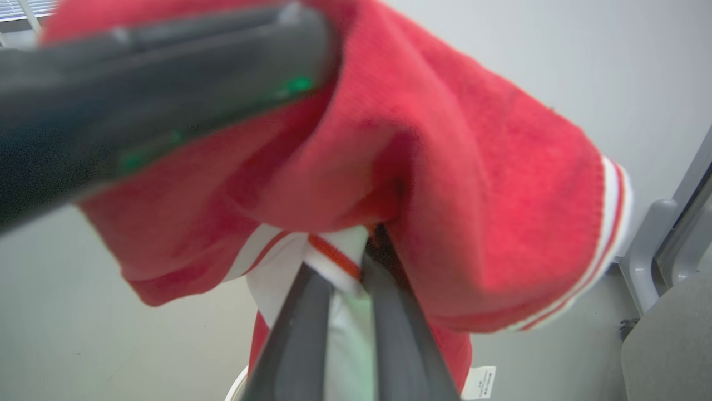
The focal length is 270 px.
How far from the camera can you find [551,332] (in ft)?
1.81

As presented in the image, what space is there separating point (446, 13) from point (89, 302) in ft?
3.92

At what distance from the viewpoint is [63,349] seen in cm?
65.4

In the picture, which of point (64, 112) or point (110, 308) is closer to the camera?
point (64, 112)

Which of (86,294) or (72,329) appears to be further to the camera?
(86,294)

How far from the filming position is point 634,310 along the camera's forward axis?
559 mm

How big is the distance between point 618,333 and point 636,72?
50.5cm

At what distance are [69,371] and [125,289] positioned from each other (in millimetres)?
242

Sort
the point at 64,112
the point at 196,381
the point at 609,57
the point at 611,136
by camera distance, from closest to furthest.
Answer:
1. the point at 64,112
2. the point at 609,57
3. the point at 611,136
4. the point at 196,381

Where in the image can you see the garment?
(444, 184)

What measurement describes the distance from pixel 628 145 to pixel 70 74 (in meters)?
0.70

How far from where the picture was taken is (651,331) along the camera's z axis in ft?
1.12

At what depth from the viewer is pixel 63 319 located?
28.57 inches

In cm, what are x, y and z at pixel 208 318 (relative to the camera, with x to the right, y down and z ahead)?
(-37.3, 30.8, 68.6)

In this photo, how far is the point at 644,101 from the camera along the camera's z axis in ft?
1.40

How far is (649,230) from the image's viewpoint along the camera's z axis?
52.6cm

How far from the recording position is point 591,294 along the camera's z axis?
606mm

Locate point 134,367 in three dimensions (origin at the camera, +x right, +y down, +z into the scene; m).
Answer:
(-0.502, 0.390, 0.594)
